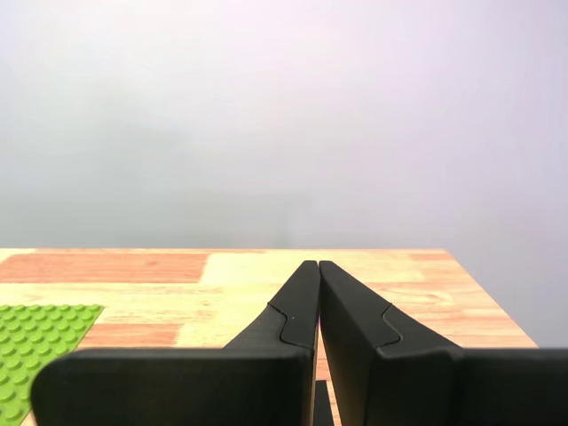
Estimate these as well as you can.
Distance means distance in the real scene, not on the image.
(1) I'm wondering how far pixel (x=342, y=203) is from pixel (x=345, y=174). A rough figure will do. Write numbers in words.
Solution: ninety-one millimetres
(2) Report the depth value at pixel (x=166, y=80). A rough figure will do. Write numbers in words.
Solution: nine hundred fourteen millimetres
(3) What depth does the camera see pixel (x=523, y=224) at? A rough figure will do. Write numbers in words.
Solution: one thousand eighty-five millimetres
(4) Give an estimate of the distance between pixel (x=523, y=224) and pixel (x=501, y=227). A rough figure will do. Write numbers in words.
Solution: sixty-six millimetres
